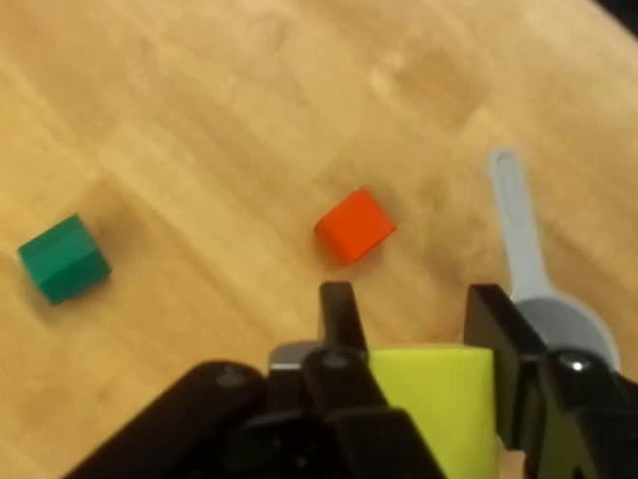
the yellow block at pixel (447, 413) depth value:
14.6 centimeters
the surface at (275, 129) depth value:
44.9 centimeters
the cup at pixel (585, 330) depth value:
41.4 centimeters
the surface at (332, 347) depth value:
13.0 centimeters
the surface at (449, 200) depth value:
46.1 centimeters
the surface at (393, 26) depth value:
47.1 centimeters
